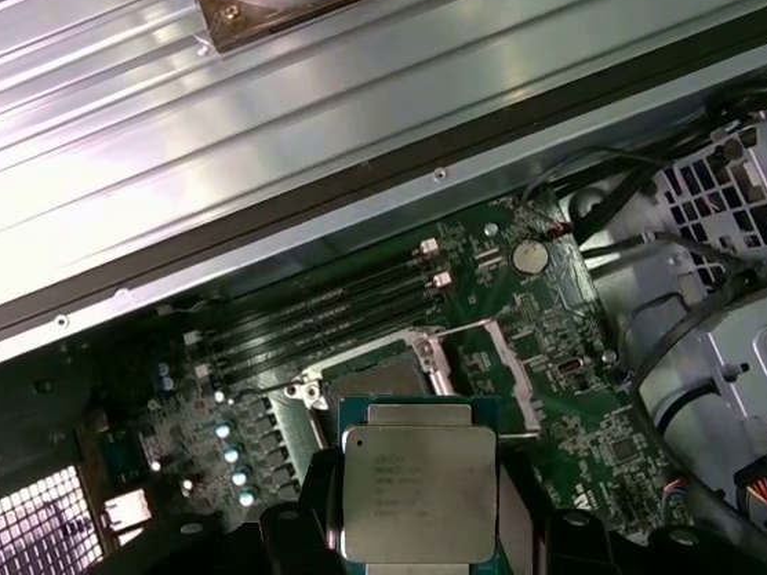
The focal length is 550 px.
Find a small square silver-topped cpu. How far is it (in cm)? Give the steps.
Position in the image: (418, 481)
Opposite edges: (344, 494), (495, 494)
Apparent size = 495 - 344 = 151 px
Physical size ~ 4.1 cm
Distance from the camera = focal length * physical size / apparent size = 550 * 4.1 / 151 = 14.9 cm
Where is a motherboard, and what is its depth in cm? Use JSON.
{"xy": [476, 302], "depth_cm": 32.6}
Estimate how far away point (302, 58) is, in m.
0.37
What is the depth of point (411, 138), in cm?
35.5
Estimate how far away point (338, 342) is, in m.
0.33
